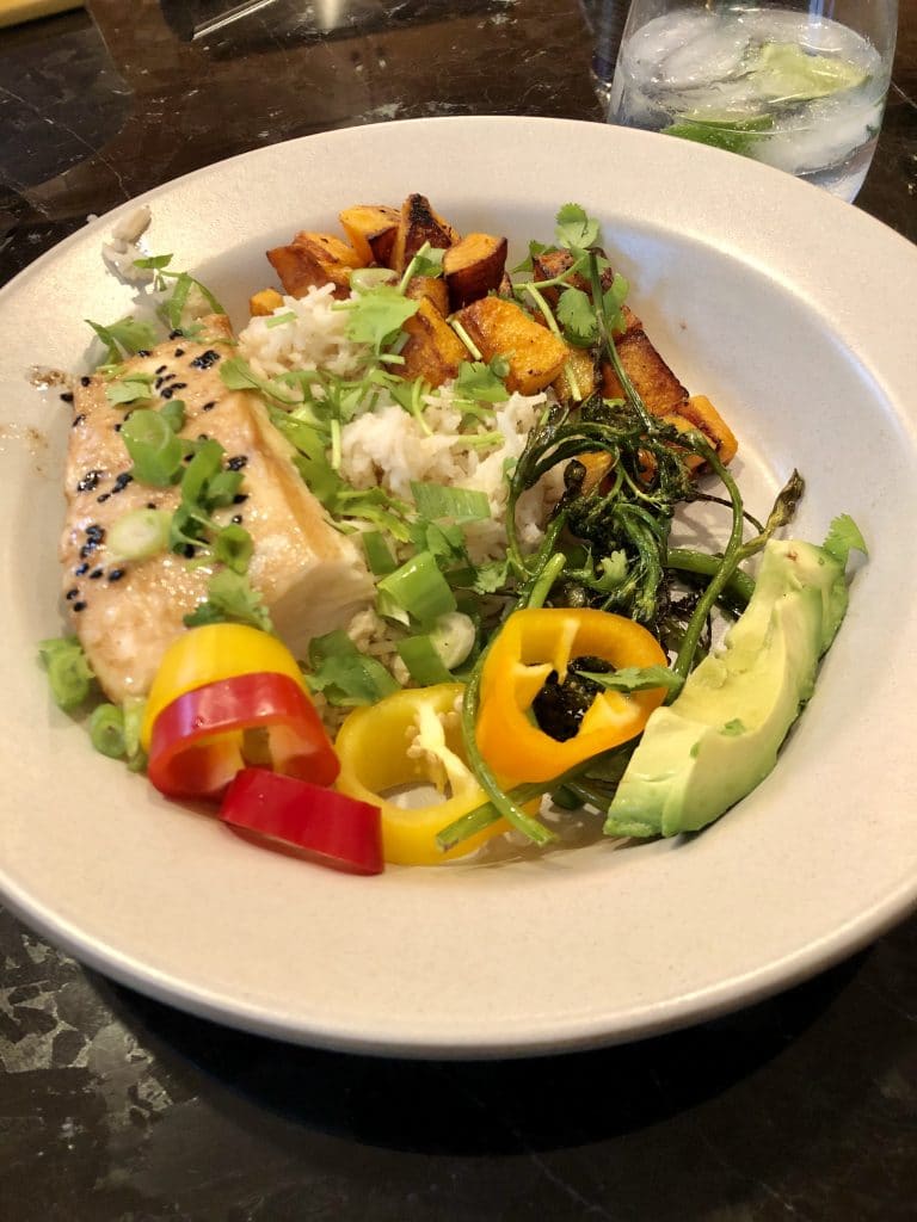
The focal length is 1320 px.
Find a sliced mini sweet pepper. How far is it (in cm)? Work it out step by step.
Pixel: (529, 673)
Edges: (482, 752), (640, 624)
Apparent size = √((640 − 482)² + (752 − 624)²) = 203 px
Actual size ≈ 4.9 cm
Depth = focal length × actual size ÷ apparent size = 1320 × 4.9 ÷ 203 = 31.9 cm
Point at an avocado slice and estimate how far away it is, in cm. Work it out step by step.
Pixel: (739, 695)
Edges: (641, 835), (854, 525)
Apparent size = √((854 − 641)² + (835 − 525)²) = 376 px
Actual size ≈ 9.1 cm
Depth = focal length × actual size ÷ apparent size = 1320 × 9.1 ÷ 376 = 31.9 cm
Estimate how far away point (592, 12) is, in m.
0.622
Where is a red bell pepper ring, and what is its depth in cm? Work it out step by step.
Pixel: (221, 728)
Edges: (151, 748), (319, 721)
Apparent size = √((319 − 151)² + (748 − 721)²) = 170 px
Actual size ≈ 3.9 cm
Depth = focal length × actual size ÷ apparent size = 1320 × 3.9 ÷ 170 = 30.3 cm
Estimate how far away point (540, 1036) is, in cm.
26.0
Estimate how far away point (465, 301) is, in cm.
41.5
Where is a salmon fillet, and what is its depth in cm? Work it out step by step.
Pixel: (170, 582)
Edges: (159, 345), (299, 656)
Apparent size = √((299 − 159)² + (656 − 345)²) = 341 px
Actual size ≈ 8.8 cm
Depth = focal length × actual size ÷ apparent size = 1320 × 8.8 ÷ 341 = 34.1 cm
